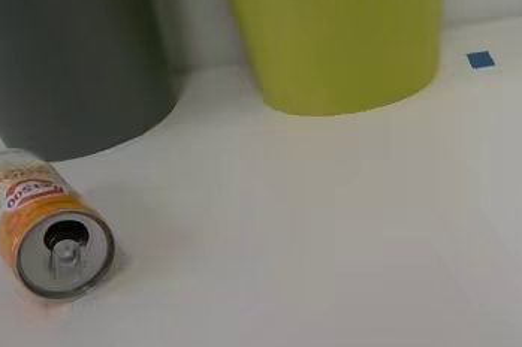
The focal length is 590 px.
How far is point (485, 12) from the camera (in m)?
0.589
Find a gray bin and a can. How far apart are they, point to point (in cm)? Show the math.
Gray bin: at (53, 17), depth ≈ 42.5 cm
Can: at (45, 232), depth ≈ 30.0 cm
Offset across the image ≈ 16.1 cm
Depth offset = 42.5 - 30.0 = 12.5 cm
Total distance = sqrt(offset across the image^2 + depth offset^2) = sqrt(16.1^2 + 12.5^2) = 20.4 cm
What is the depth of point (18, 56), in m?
0.432
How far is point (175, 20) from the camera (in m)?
0.597
